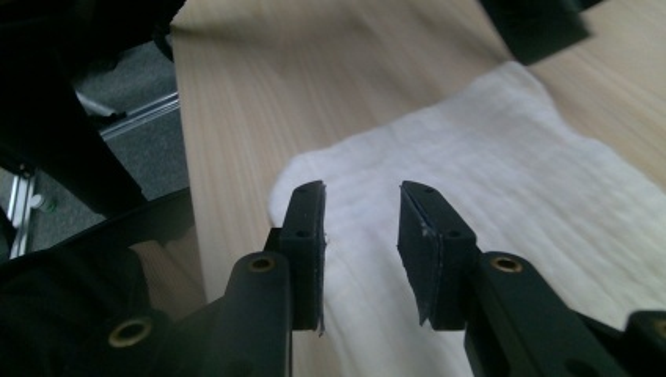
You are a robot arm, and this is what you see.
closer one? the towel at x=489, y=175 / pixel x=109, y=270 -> Looks like the towel at x=489, y=175.
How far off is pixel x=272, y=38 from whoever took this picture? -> Roughly 0.240 m from the viewpoint.
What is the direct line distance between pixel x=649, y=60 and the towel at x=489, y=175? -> Estimated: 0.107 m.
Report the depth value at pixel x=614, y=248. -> Close to 0.132 m.
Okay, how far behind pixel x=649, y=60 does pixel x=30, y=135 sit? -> Something like 0.133 m.
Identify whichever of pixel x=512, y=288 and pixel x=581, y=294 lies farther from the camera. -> My answer is pixel x=581, y=294.
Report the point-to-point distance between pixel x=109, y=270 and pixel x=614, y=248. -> Just about 0.314 m.
